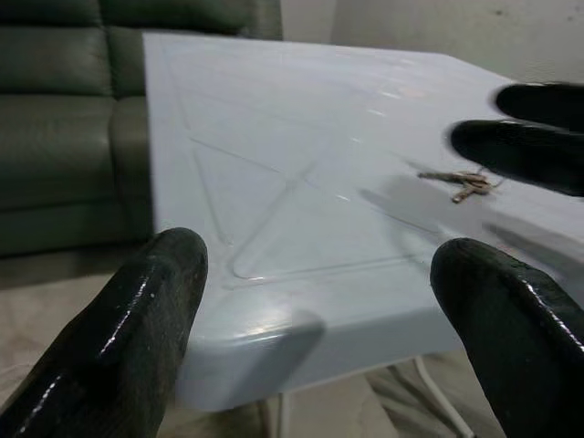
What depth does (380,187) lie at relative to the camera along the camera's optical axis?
29.5 cm

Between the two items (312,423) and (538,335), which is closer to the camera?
(538,335)

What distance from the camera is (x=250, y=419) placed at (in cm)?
87.6

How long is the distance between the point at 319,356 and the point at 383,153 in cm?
23.3

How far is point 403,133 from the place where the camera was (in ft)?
1.362

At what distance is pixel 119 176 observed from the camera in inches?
40.26

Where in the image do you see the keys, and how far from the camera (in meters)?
(471, 186), 0.315 meters

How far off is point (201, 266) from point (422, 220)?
0.657 ft

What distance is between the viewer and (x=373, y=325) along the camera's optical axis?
0.590 ft

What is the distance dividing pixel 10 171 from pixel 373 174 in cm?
96.9

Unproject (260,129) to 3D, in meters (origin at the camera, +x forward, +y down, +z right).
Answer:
(0.370, -0.093, -0.036)

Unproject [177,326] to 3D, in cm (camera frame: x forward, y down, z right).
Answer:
(8.1, 2.3, -2.6)

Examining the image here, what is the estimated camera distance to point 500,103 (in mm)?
218

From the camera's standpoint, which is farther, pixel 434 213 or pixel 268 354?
pixel 434 213

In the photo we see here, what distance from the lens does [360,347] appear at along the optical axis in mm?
182

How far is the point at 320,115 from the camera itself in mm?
433

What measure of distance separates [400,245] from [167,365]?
0.601ft

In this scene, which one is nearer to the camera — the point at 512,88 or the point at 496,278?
the point at 496,278
